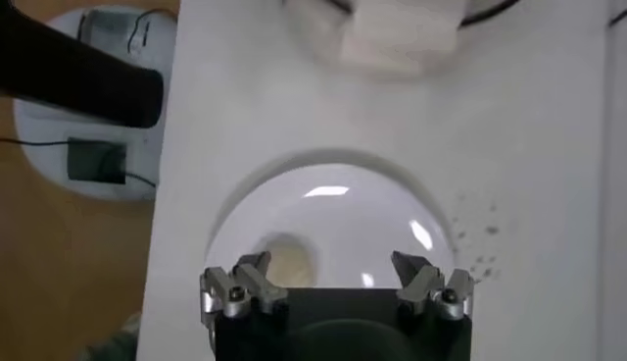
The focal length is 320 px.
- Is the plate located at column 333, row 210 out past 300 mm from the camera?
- Yes.
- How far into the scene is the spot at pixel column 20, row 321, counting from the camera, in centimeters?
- ~116.5 cm.
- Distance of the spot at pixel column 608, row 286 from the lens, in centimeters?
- ~41.4 cm.
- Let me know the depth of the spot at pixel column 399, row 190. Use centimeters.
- ~41.0 cm.
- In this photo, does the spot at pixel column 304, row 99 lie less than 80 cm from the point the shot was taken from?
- Yes.
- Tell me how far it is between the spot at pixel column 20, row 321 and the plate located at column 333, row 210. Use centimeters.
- ~141.5 cm.
